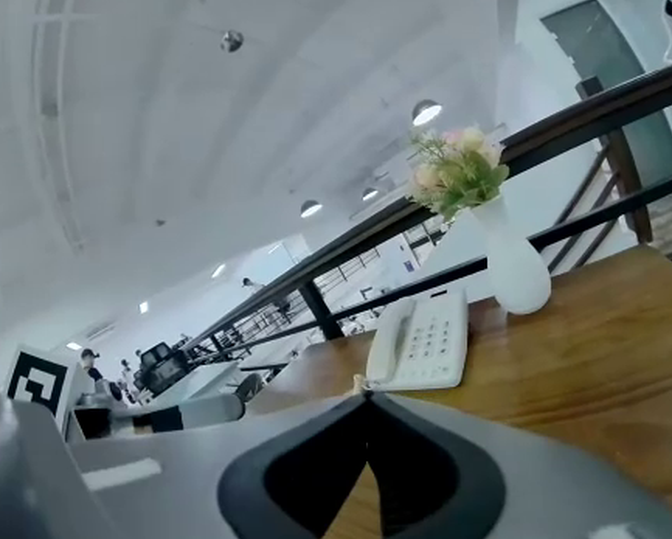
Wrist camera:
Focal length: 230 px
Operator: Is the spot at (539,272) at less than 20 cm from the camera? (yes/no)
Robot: No.
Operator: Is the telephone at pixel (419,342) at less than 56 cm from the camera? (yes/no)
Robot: Yes.
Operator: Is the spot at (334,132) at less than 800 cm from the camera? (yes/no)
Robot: Yes.
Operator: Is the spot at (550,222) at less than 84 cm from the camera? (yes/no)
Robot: No.
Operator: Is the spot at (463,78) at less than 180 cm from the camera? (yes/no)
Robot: No.
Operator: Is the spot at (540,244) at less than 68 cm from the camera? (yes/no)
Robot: Yes.
